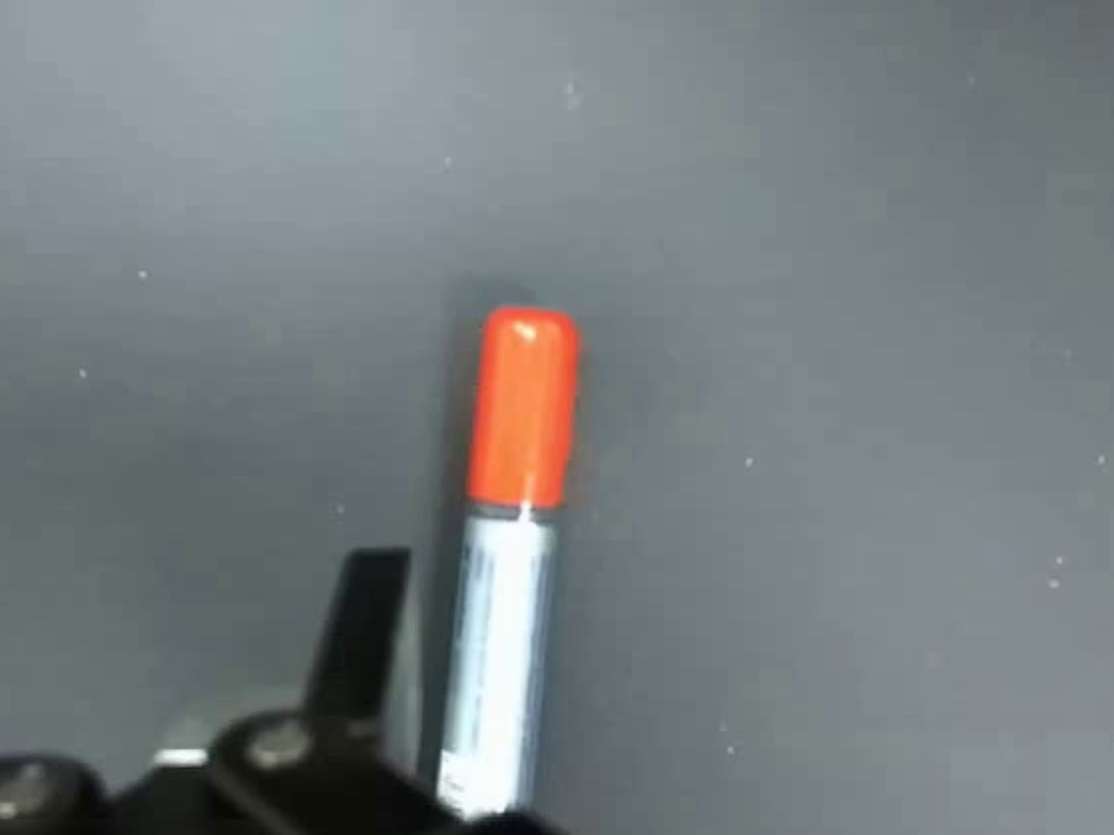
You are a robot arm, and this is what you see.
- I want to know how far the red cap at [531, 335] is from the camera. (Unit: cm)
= 27.2
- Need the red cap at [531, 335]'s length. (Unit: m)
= 0.037
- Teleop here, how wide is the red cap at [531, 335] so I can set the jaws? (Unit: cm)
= 1.8
